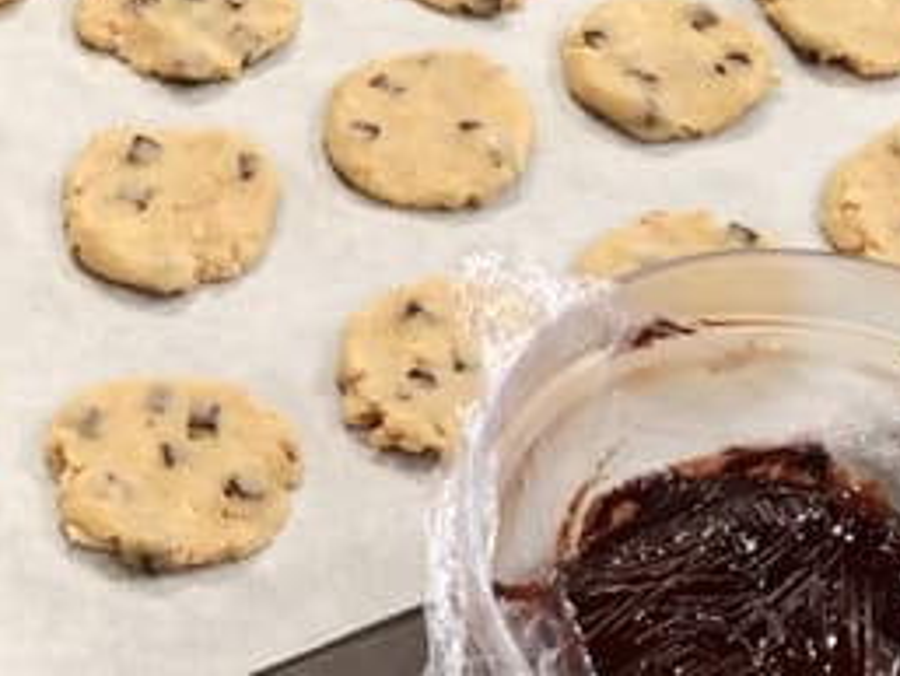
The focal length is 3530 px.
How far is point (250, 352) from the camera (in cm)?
98.9
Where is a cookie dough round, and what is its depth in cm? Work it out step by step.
Pixel: (173, 471)
Endpoints: (47, 464), (299, 478)
Apparent size = sqrt((299 - 47)^2 + (478 - 464)^2) = 252 px
Physical size ≈ 6.8 cm
Depth = focal length * physical size / apparent size = 3530 * 6.8 / 252 = 95.3 cm
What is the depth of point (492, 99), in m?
1.054
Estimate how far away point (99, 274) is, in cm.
100.1
